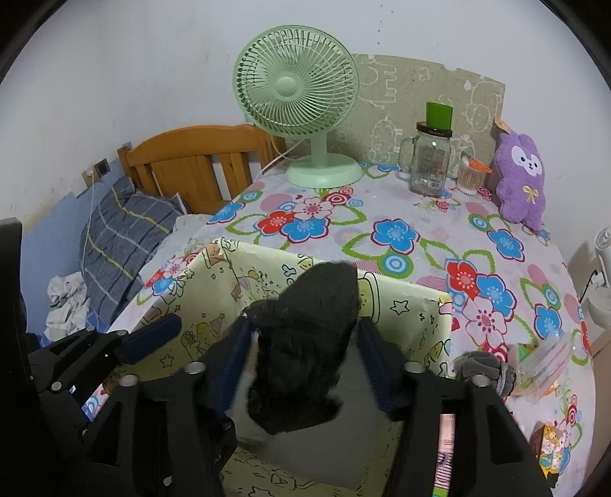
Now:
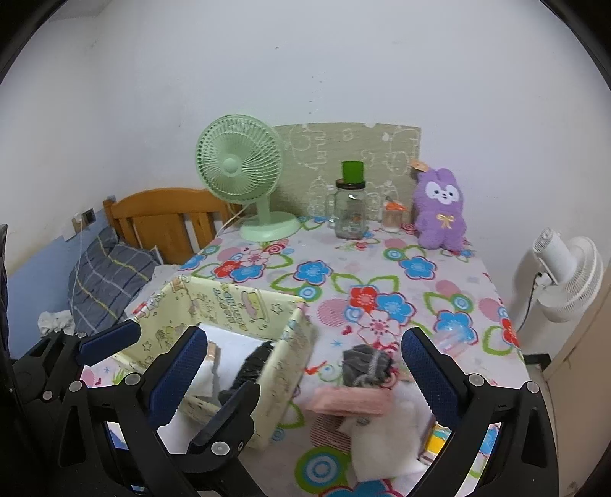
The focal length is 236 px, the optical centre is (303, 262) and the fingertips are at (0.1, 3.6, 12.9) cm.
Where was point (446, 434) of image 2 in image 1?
[550, 462]
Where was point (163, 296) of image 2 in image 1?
[190, 276]
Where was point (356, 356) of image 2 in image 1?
[481, 371]
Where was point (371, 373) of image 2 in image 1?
[499, 393]
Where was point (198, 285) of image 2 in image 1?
[251, 255]
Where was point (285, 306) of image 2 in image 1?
[415, 304]
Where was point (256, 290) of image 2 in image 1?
[370, 277]
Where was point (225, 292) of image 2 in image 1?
[305, 272]
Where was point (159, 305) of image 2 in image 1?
[184, 293]
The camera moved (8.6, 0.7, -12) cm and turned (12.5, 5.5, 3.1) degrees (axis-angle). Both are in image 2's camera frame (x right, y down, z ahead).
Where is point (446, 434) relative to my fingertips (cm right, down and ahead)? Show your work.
In image 1: (550, 462)
Lens distortion: too large to triangulate
Estimated depth: about 16.0 cm
Right of the camera: about 14.9 cm
Down from the camera: about 17.9 cm
Offset = (right, down, depth) - fingertips = (14.9, 17.9, 16.0) - (0.1, 3.6, 12.9) = (14.8, 14.3, 3.1) cm
Is that point where the fingertips would close? no
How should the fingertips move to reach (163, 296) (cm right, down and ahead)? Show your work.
In image 1: (190, 276)
Lens distortion: too large to triangulate
Estimated depth: about 27.8 cm
Right of the camera: about -19.1 cm
Down from the camera: about 4.7 cm
Offset = (right, down, depth) - fingertips = (-19.1, 4.7, 27.8) - (0.1, 3.6, 12.9) = (-19.2, 1.1, 14.9) cm
Is that point where the fingertips would close? no
